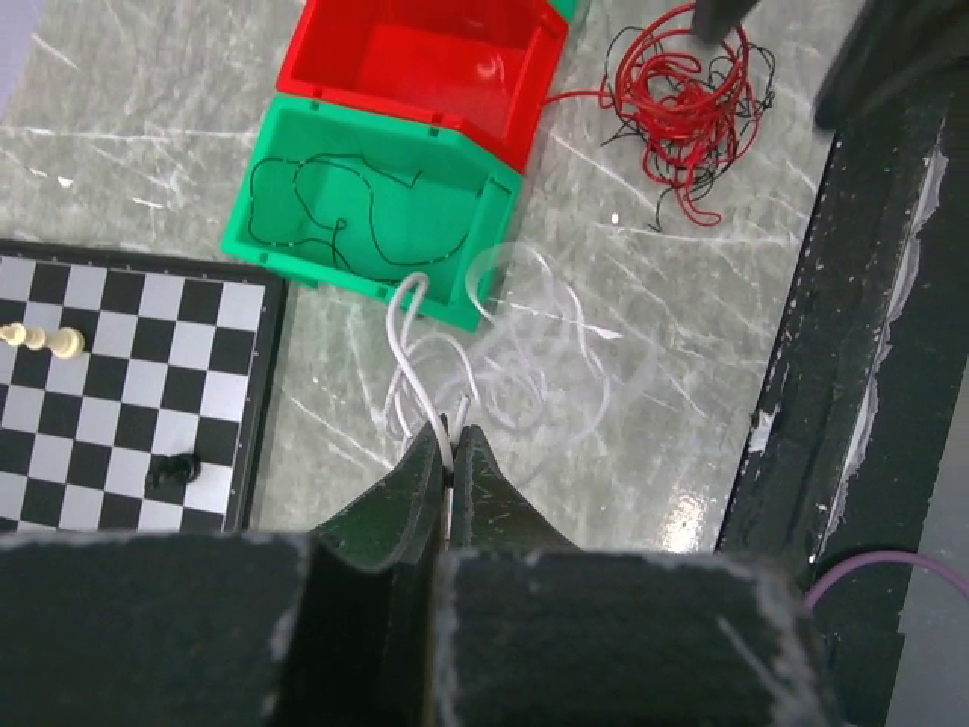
Query: How wide is the adjoining green tray at pixel (355, 200) from the gripper's point of view?
A. 4.6 inches
B. 0.4 inches
C. 2.1 inches
D. 1.0 inches
Result: A. 4.6 inches
Query: What's the depth to the chessboard?
A. 18.4 inches
B. 9.4 inches
C. 2.5 inches
D. 4.8 inches
Result: A. 18.4 inches
Query: how long is the adjoining green tray at pixel (355, 200) actually, not in the image
A. 3.5 inches
B. 7.1 inches
Result: B. 7.1 inches
Query: What is the depth value of the red tray at pixel (465, 67)?
A. 3.9 inches
B. 8.6 inches
C. 40.4 inches
D. 18.6 inches
Result: D. 18.6 inches
